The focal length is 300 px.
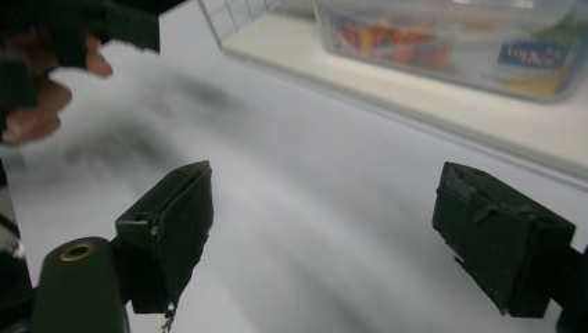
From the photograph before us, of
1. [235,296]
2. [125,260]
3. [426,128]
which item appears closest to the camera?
[125,260]

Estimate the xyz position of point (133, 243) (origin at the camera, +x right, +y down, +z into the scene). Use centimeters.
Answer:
(-3.3, 1.6, 6.2)

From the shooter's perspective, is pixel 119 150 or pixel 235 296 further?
pixel 119 150

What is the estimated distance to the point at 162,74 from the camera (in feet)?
1.13

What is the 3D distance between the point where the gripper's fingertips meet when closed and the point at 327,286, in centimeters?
6.8

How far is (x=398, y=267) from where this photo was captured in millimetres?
151

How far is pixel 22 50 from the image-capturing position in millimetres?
210

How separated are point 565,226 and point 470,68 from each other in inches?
6.21

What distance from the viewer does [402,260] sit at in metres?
0.15

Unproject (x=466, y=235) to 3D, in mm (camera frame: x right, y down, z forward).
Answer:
(46, 18, 80)

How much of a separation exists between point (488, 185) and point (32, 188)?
0.34 meters

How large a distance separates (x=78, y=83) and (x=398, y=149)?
40.1cm

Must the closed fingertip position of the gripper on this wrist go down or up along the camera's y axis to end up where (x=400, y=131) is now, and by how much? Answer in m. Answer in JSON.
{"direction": "up", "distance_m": 0.031}

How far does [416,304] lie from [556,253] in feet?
0.29

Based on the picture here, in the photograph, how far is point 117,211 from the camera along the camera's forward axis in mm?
220

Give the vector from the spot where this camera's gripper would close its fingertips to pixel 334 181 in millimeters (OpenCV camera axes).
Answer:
(18, 3, 82)

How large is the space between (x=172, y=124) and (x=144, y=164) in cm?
4.8

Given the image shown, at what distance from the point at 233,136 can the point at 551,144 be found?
0.20 meters

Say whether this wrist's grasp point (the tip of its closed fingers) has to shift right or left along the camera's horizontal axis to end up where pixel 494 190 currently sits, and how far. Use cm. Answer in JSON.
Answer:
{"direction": "right", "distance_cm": 4.2}

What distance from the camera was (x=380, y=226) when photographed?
167mm

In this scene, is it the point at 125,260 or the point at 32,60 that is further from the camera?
the point at 32,60

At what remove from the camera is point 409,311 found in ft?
0.45

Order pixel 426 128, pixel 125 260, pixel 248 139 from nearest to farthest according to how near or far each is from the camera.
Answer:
pixel 125 260 → pixel 426 128 → pixel 248 139

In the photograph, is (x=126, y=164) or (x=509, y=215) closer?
(x=509, y=215)

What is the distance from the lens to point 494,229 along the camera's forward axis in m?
0.07

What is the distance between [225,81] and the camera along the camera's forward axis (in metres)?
0.30

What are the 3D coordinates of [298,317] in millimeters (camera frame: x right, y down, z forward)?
(3, 73, 146)
